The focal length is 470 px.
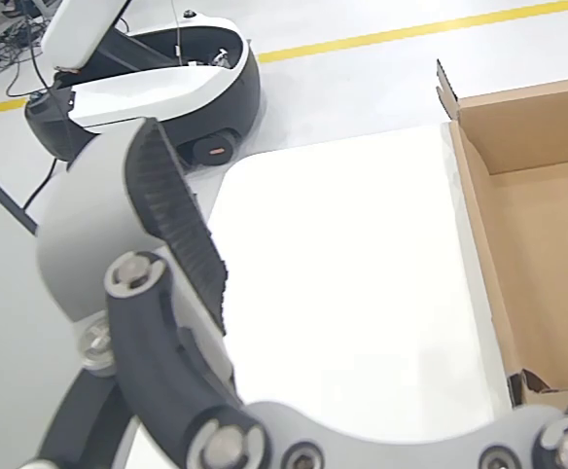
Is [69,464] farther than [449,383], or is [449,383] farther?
[449,383]

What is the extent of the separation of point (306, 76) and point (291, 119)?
0.873 feet

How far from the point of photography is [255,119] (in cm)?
170.6

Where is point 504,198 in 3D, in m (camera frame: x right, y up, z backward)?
(0.180, 0.026, -0.362)

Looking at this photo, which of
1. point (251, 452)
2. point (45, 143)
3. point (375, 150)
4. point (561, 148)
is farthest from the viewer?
point (45, 143)

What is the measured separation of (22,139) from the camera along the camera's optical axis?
89.26 inches

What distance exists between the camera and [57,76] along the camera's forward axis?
169.4 centimetres

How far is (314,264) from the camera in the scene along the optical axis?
0.402m

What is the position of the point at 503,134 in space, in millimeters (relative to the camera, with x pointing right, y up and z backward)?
(183, 81, -362)

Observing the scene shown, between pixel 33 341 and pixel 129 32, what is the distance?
1.537 metres

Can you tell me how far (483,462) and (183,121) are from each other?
153.1cm

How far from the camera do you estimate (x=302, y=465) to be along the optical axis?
71mm

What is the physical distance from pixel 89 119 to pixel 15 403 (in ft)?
3.523

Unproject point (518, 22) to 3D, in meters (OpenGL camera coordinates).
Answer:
(0.947, 0.856, -1.655)

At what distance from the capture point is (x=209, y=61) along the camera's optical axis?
164.3cm

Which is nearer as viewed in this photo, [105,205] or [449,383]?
[105,205]

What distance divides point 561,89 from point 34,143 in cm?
229.5

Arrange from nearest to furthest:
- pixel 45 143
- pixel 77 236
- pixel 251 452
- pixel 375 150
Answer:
pixel 251 452
pixel 77 236
pixel 375 150
pixel 45 143

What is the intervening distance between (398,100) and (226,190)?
1.272 m

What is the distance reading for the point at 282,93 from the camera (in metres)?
1.856

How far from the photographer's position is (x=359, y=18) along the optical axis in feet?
6.722

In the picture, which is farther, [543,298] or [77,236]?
[543,298]

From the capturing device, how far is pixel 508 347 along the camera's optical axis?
22.6 centimetres
